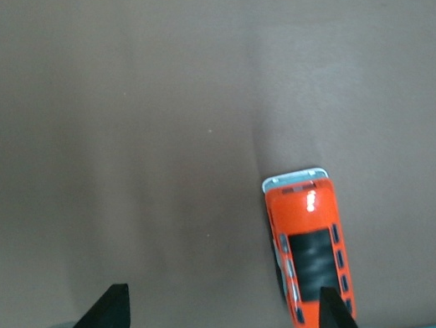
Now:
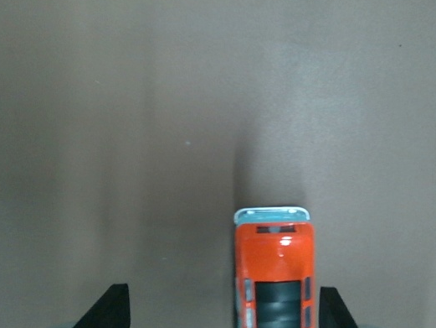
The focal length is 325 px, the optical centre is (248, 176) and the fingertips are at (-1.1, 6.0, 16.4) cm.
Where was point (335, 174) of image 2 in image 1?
[345, 133]
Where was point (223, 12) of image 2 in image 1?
[219, 10]
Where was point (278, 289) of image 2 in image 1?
[310, 237]
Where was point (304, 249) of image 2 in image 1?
[326, 200]
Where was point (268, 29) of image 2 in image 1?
[260, 17]
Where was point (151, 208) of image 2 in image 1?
[187, 193]
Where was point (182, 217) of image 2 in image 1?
[216, 196]
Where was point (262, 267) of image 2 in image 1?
[292, 222]
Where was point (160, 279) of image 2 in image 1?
[207, 253]
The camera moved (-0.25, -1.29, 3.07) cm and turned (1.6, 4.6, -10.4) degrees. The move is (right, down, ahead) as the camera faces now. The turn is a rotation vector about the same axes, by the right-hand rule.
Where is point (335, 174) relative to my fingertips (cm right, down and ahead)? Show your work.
In image 1: (345, 133)
Lens distortion: small
Without the rotation = (345, 133) rotated by (-1.6, -4.6, 10.4) degrees = (322, 158)
Disparity in y = 158 − 174 = -16 px
Pixels from centre = 158 − 176 = -18 px
Depth = (focal length × move down − pixels from centre × move ahead) / disparity = (325 × (-1.29) − (-18) × 3.07) / (-16) = (-419.25 − (-55.26)) / (-16) = -363.99 / (-16) = 22.7 cm
Right of the camera = (x − centre x) × depth / focal length = (335 − 248) × 22.7 / 325 = 6.1 cm
Down from the camera = (y − centre y) × depth / focal length = (174 − 176) × 22.7 / 325 = -0.1 cm
From the fingertips = (right, down, depth) − fingertips = (6.1, -0.1, 22.7) − (-1.1, 6.0, 16.4) = (7.2, -6.1, 6.3) cm
Between the fingers? no
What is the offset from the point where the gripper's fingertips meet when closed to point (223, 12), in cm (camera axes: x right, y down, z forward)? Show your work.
In image 1: (219, 10)
Lens distortion: small
Without the rotation = (219, 10) rotated by (-1.6, -4.6, 10.4) degrees = (223, 15)
Disparity in y = 15 − 12 = 3 px, too small to triangulate
Depth by eye ≈ 21.9 cm
Right of the camera = (x − centre x) × depth / focal length = (223 − 248) × 21.9 / 325 = -1.7 cm
Down from the camera = (y − centre y) × depth / focal length = (12 − 176) × 21.9 / 325 = -11.1 cm
From the fingertips = (right, down, depth) − fingertips = (-1.7, -11.1, 21.9) − (-1.1, 6.0, 16.4) = (-0.6, -17.1, 5.5) cm
Between the fingers? no
